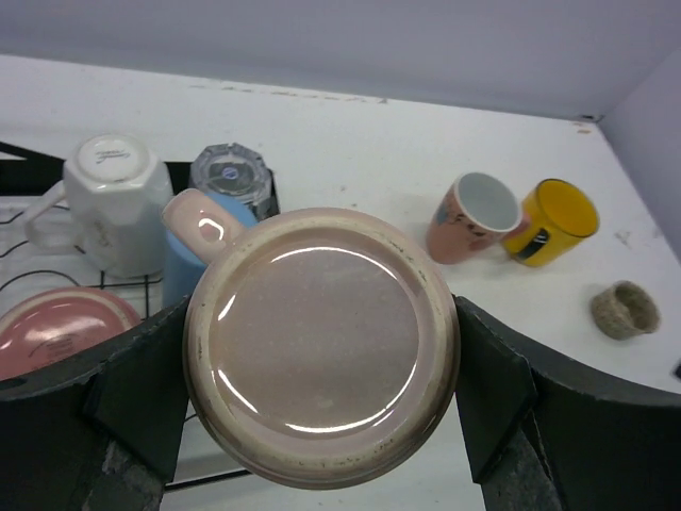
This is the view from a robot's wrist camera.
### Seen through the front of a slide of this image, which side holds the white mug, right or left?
left

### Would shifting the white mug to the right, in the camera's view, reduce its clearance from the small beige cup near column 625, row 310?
yes

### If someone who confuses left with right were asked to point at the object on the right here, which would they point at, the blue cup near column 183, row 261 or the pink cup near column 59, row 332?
the pink cup

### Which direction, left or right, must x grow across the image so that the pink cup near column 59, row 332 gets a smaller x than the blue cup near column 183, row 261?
right

